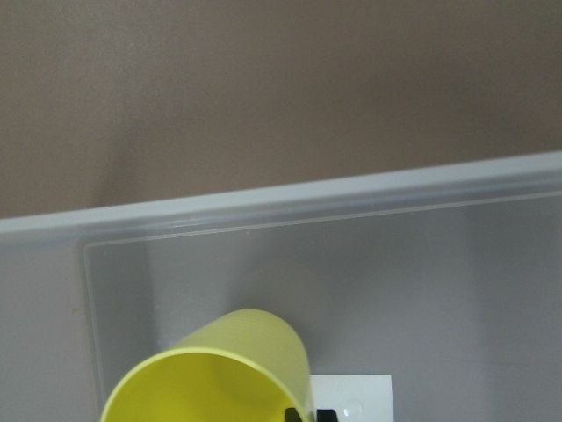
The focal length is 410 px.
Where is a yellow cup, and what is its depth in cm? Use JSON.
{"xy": [264, 369], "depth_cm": 15.3}
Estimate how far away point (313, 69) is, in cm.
22.0
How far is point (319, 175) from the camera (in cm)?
22.2
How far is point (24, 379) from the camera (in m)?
0.251
